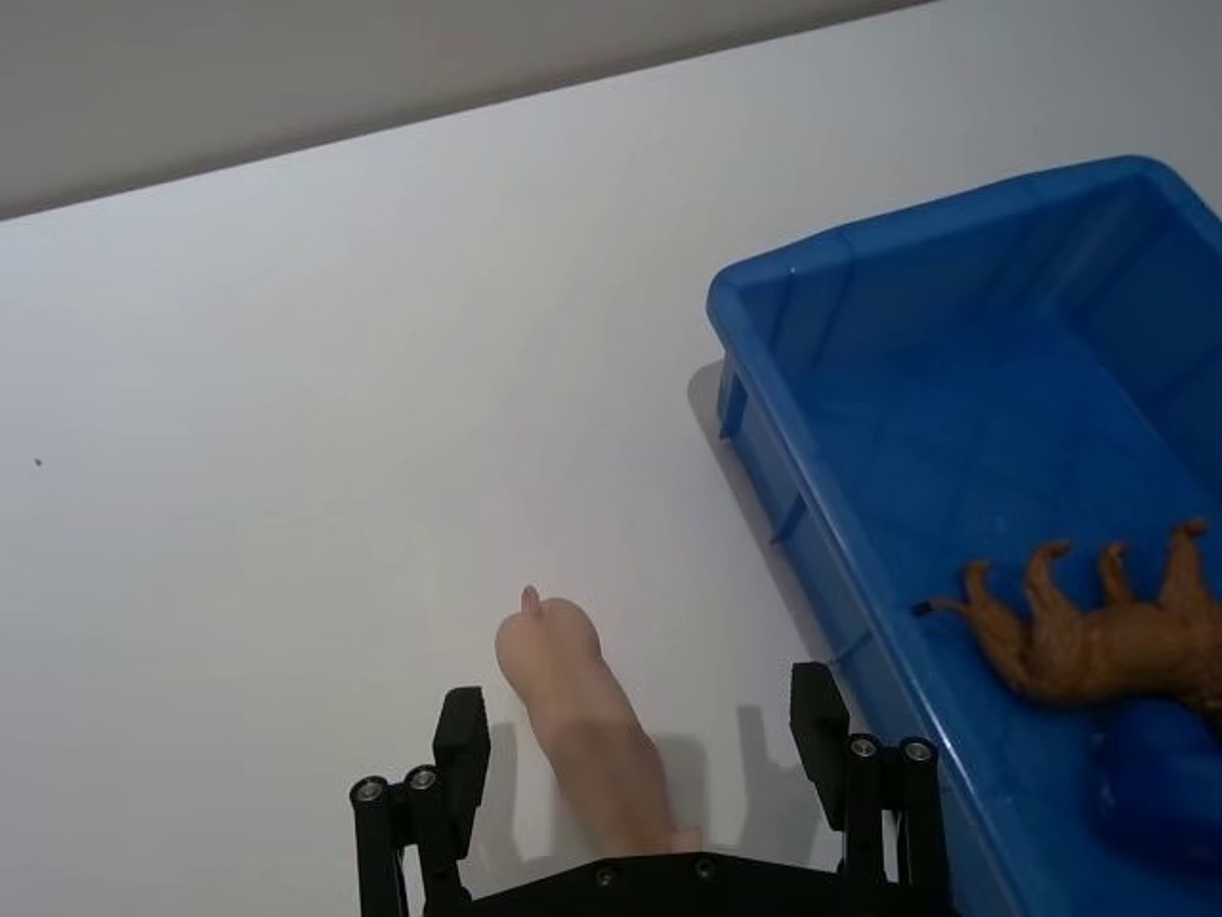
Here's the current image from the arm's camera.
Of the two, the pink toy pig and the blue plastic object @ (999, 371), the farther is the blue plastic object.
